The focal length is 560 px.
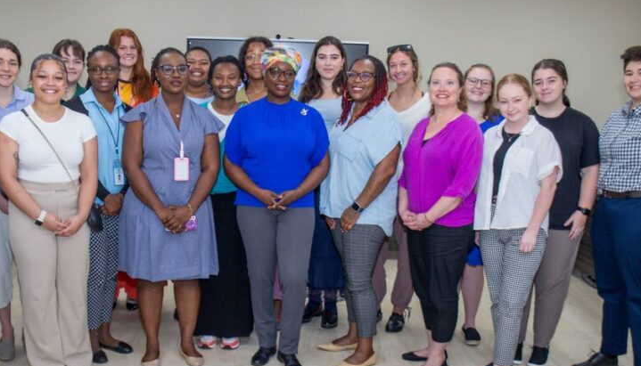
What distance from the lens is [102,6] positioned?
23.2 ft

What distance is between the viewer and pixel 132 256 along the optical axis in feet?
8.68

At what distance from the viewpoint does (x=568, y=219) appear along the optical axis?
287cm

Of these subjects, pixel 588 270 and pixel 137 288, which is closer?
pixel 137 288

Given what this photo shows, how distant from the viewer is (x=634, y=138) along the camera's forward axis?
9.09 ft

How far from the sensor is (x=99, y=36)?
281 inches

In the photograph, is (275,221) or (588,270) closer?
(275,221)

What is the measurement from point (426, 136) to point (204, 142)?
1.07 meters

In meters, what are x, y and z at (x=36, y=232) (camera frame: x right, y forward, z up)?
(-1.25, 2.34, -0.22)

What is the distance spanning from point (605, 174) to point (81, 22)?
21.4ft

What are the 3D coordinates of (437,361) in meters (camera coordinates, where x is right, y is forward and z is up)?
(0.60, 2.96, -0.94)

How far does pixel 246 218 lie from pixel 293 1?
17.5 feet

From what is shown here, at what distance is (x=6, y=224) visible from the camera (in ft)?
8.59

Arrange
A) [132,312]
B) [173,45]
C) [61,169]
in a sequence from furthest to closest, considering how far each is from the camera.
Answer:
[173,45] > [132,312] > [61,169]

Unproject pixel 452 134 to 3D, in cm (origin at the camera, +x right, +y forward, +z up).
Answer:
(60, 263, 22)

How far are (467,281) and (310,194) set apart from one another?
1.24 meters

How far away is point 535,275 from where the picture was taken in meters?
2.89

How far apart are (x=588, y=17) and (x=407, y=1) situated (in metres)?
2.50

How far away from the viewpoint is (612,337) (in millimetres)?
3106

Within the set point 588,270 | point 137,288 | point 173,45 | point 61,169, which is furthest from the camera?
point 173,45

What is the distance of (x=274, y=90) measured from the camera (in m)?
2.63

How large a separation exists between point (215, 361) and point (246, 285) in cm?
44

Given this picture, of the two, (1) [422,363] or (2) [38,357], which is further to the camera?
(1) [422,363]
